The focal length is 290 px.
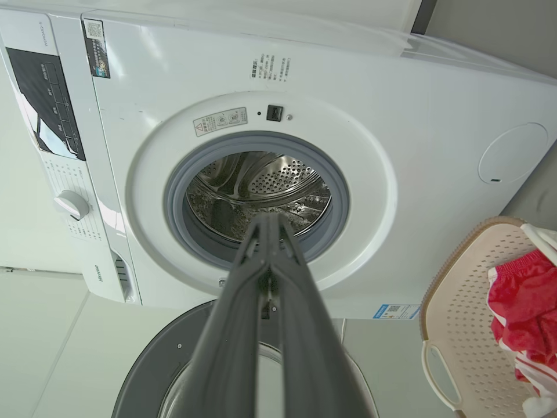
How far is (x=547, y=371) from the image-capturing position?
39.1 centimetres

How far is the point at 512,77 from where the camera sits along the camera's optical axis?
399mm

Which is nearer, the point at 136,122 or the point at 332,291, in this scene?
the point at 136,122

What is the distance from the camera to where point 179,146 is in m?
0.439

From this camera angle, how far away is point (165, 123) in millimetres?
400

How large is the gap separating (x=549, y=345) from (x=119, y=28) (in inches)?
27.14

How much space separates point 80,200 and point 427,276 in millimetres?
720

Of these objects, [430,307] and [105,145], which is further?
[430,307]

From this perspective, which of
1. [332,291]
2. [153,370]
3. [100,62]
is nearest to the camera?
[100,62]

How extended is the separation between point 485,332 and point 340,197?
391 mm

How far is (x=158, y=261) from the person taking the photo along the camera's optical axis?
0.587m

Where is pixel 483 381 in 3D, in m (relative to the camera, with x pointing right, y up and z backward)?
(0.347, -0.294, -0.491)

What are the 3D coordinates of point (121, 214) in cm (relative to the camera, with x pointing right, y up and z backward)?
(-28.4, -1.0, -50.4)

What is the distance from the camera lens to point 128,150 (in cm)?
42.1

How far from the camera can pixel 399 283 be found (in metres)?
0.667

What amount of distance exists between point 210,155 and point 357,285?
0.443m

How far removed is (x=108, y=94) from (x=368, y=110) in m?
0.357

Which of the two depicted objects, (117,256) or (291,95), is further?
(117,256)

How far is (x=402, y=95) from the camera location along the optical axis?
1.309 ft

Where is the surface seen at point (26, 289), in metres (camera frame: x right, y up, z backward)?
(-1.379, -0.444, -1.470)

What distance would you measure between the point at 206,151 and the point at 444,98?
355 millimetres

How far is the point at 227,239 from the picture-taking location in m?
0.653

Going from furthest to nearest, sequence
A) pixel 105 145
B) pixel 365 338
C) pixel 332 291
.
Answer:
pixel 365 338 > pixel 332 291 > pixel 105 145
